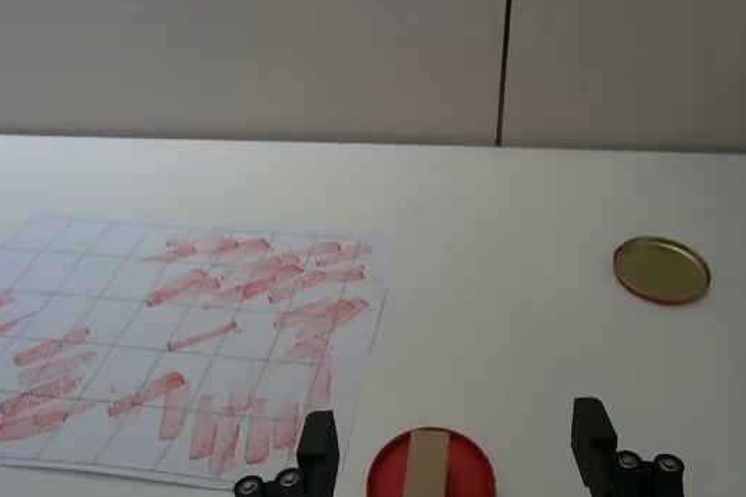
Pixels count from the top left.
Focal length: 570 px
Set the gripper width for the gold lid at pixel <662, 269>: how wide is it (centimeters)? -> It's about 6.5 centimeters across.
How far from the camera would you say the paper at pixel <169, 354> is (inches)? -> Its depth is about 13.5 inches.
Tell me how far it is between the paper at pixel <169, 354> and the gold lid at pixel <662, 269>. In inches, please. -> Approximately 13.0 inches.
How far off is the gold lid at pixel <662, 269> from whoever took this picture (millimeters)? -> Somewhere near 393 millimeters.
